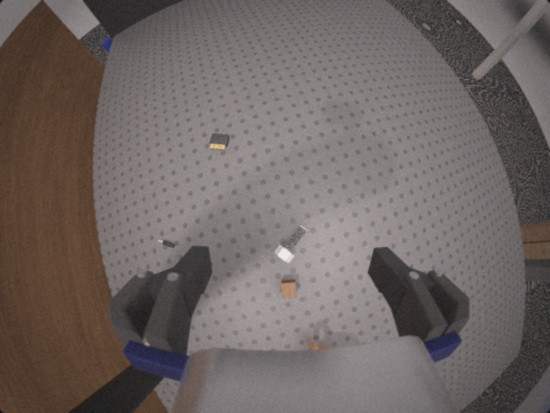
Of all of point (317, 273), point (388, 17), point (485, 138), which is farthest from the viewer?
point (388, 17)

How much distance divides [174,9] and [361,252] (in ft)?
3.124

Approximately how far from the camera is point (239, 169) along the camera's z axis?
359mm

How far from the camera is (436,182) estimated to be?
341 mm

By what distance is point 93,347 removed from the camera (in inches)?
11.75

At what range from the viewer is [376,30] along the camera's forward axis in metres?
0.412

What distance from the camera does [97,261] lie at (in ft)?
1.457

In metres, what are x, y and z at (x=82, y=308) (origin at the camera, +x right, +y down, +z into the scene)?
(-0.475, 0.251, 0.325)

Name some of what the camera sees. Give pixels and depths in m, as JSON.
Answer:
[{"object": "plug", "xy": [167, 243], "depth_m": 0.336}, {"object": "block", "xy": [289, 288], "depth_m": 0.302}, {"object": "bolt", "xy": [286, 250], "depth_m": 0.311}]

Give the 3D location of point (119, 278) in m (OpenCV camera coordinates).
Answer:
(-0.322, 0.148, 0.338)

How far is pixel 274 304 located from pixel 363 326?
165mm

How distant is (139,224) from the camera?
0.353m

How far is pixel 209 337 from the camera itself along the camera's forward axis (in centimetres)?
31.7

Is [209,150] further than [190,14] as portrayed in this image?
No

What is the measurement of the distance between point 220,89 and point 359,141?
29.9 cm

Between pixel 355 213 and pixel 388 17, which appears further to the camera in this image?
pixel 388 17

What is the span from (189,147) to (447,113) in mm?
597

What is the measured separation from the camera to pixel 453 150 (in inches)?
13.77
